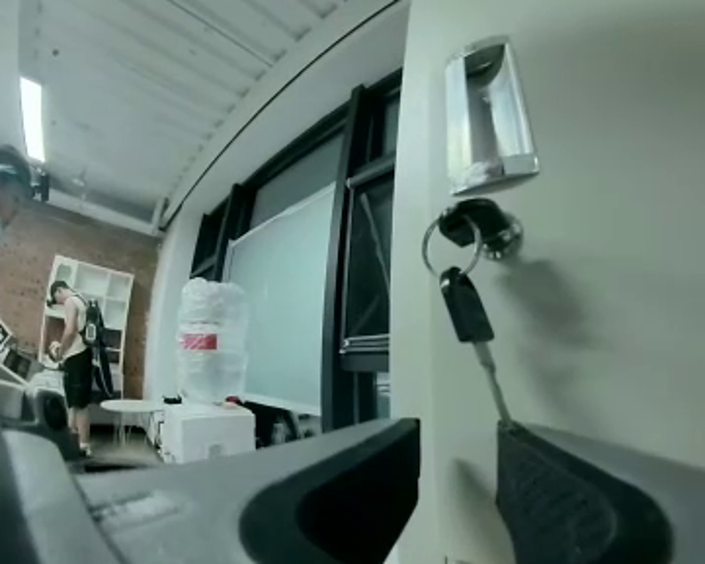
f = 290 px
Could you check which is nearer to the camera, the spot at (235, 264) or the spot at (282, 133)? the spot at (282, 133)
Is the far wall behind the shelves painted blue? No, the far wall is brown brick.
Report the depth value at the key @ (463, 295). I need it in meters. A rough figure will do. 0.1 m
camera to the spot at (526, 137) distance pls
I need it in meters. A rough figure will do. 0.1 m
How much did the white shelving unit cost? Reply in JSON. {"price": null, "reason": "The photo can't show what the shelving unit cost."}
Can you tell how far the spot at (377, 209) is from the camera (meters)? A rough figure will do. 1.4 m
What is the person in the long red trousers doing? The person is wearing dark shorts, not long red trousers, and is looking down at something near their hands.
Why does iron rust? Iron rusts because it reacts with oxygen and water to form hydrated iron oxide.
